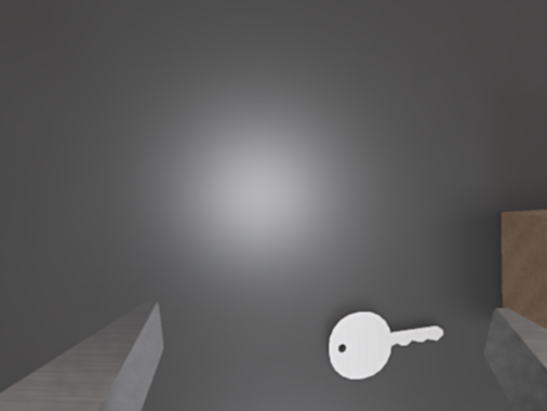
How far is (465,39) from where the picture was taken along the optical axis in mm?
178

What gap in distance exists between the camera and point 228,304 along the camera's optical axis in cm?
16.2

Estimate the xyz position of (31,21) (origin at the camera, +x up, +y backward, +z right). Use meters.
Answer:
(0.063, -0.141, -0.083)

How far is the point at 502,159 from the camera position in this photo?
0.19 meters

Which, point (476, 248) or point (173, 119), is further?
point (476, 248)

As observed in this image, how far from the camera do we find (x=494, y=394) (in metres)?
0.19

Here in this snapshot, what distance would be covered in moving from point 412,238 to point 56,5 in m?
0.16

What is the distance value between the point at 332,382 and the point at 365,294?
3.9 cm

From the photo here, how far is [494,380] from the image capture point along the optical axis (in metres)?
0.19

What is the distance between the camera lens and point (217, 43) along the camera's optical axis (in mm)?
155

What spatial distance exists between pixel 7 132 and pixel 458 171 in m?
0.18

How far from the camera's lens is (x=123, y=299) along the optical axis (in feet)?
0.50

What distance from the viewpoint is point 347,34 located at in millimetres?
166

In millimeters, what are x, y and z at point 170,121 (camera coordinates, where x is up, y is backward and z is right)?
(31, -153, -38)

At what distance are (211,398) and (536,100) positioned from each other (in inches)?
7.64
